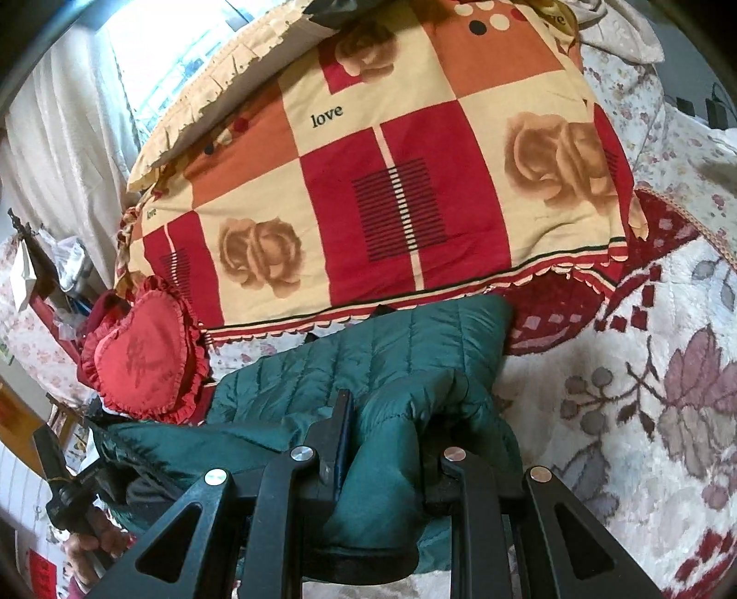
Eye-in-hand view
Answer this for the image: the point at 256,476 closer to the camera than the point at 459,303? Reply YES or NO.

YES

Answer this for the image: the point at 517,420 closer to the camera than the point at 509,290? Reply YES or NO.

YES

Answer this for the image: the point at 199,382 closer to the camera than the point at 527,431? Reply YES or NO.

NO

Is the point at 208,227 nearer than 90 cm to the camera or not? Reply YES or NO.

YES

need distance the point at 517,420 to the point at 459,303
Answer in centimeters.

About 14.3 cm

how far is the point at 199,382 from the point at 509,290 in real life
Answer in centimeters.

About 69.9 cm

